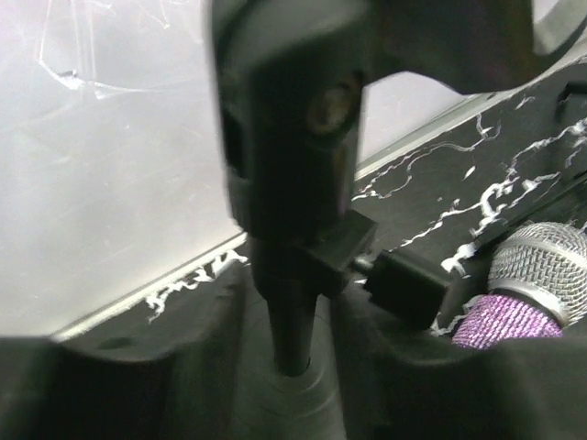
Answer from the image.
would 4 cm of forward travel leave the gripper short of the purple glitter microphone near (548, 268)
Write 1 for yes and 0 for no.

0

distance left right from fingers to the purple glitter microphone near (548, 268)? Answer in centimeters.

Right by 12.4 cm.

